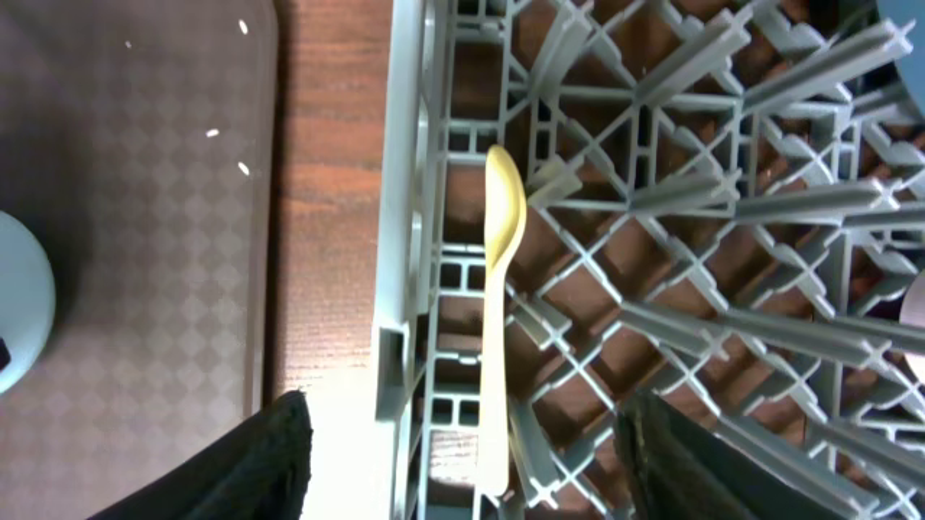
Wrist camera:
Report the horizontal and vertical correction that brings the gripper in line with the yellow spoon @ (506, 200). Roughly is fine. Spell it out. right: two centimetres and up: one centimetre
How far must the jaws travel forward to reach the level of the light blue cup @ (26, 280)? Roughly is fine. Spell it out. thirteen centimetres
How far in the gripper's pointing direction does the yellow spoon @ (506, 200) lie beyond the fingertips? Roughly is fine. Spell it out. thirteen centimetres
